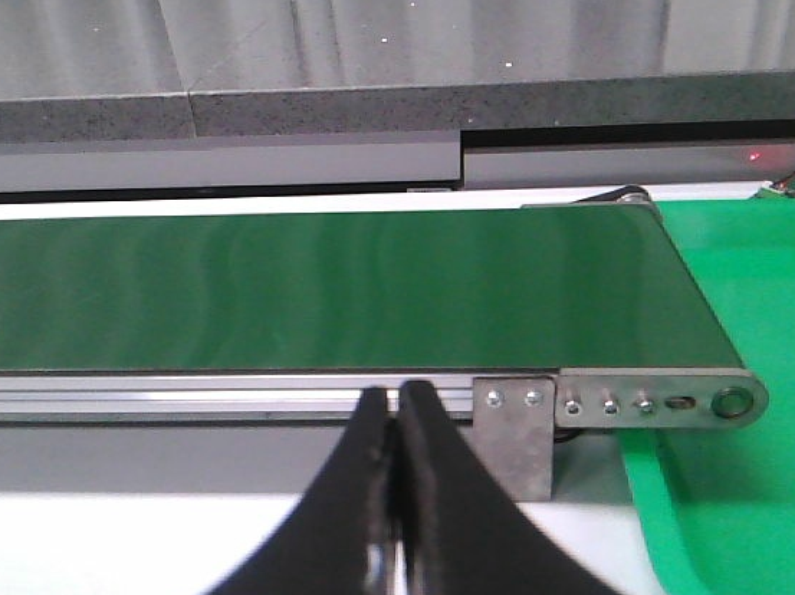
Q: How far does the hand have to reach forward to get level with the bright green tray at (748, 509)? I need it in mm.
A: roughly 149 millimetres
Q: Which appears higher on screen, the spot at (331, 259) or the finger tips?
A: the spot at (331, 259)
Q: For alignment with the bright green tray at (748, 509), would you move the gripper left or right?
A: right
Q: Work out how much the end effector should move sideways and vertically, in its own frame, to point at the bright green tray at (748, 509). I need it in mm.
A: 148 millimetres to the right / 141 millimetres down
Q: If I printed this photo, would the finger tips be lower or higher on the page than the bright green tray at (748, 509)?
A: higher
